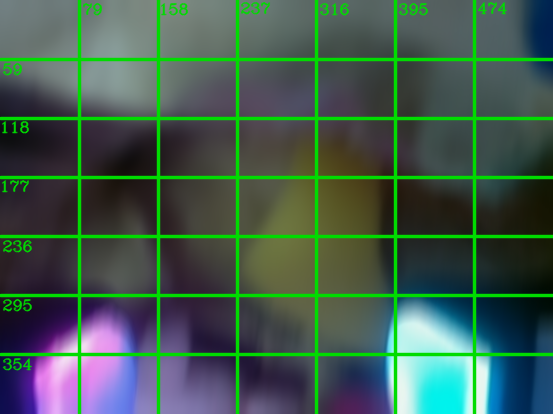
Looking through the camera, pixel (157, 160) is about 12.1 cm away.
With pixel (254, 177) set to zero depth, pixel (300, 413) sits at -2.9 cm.
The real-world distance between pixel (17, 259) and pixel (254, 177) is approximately 8.3 cm.
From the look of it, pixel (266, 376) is 10.2 cm from the camera.
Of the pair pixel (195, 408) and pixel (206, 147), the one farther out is pixel (206, 147).
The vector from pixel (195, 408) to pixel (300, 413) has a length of 2.9 cm.
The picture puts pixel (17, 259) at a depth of 10.2 cm.
